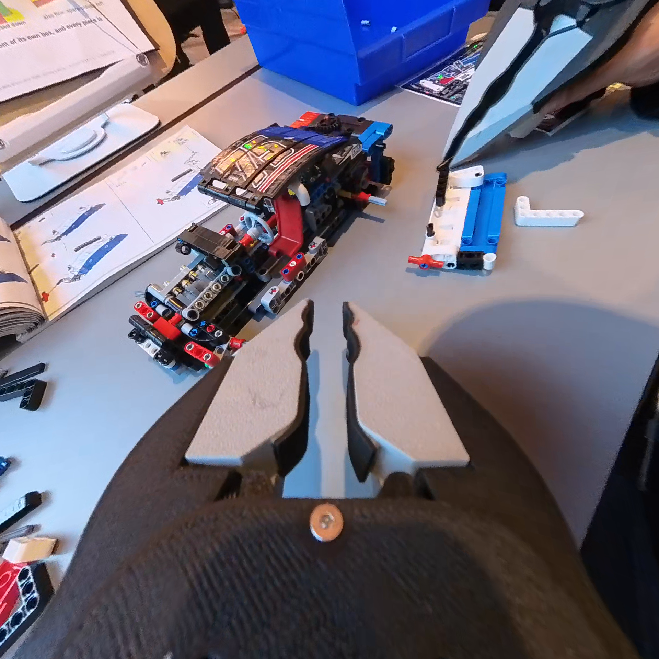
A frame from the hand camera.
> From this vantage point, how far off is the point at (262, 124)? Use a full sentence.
The point at (262, 124) appears at a camera distance of 36.2 centimetres.
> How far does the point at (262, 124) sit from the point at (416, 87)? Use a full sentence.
Taking depth into account, the point at (416, 87) and the point at (262, 124) are 19.7 centimetres apart.
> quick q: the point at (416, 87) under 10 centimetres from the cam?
no
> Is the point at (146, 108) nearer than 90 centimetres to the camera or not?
yes
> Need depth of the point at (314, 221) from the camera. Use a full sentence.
In camera coordinates, the point at (314, 221) has a depth of 22.3 centimetres.
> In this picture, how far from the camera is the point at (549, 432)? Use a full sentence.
In this image, the depth of the point at (549, 432) is roughly 14.1 centimetres.
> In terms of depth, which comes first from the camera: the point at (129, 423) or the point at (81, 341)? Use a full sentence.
Between the point at (81, 341) and the point at (129, 423), the nearer to the camera turns out to be the point at (129, 423).
